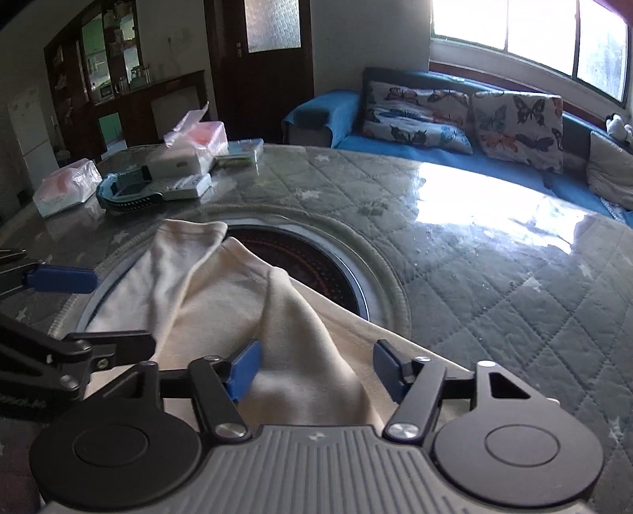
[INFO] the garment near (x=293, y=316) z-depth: 17.7 cm
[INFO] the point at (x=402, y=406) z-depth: 6.7 cm
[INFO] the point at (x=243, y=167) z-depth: 40.5 cm
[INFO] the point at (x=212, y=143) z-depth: 38.8 cm
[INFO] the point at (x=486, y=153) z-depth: 134.0 cm
